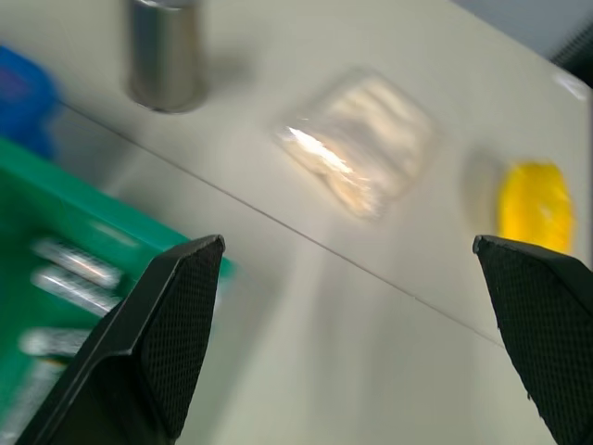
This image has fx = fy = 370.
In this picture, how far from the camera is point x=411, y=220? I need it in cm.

31.9 centimetres.

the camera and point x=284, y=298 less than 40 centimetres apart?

Yes.

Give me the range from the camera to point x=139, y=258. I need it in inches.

7.2 inches.

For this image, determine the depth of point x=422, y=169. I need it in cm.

34.6 centimetres.

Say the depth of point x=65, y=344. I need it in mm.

184 millimetres.

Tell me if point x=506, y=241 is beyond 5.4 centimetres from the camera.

Yes.

